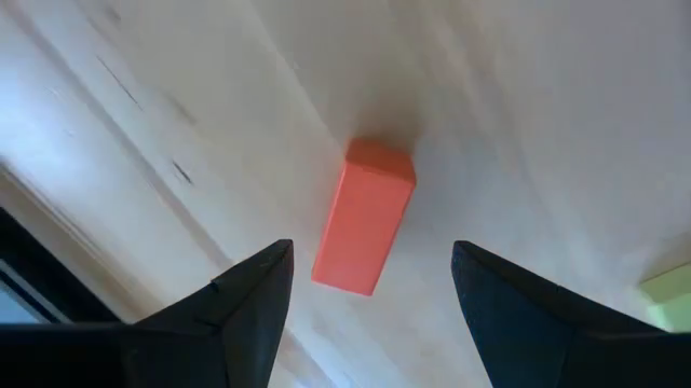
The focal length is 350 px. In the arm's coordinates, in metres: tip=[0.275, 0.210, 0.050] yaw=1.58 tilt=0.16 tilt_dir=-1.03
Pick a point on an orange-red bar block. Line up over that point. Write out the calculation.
Orange-red bar block: pixel (365, 216)
Going straight down, the gripper lands at: (384, 209)
Error right in the image: about -0.008 m
Error up in the image: about -0.003 m
Image right, in the arm's axes = (cos(yaw), sin(yaw)) = (cos(1.58), sin(1.58)) = (-0.009, 1.000)
Image up, in the arm's axes = (-sin(yaw), cos(yaw)) = (-1.000, -0.009)
Move = error right * image right + error up * image up = -0.008 * (-0.009, 1.000) + (-0.003) * (-1.000, -0.009) = (0.003, -0.008) m
Target = tip + move = (0.275, 0.210) + (0.003, -0.008) = (0.278, 0.202) m
Length of the move = sqrt(0.003^2 + (-0.008)^2) = 0.009 m
Lined up before the move (within 0.02 m)? 0.009 < 0.02, so yes
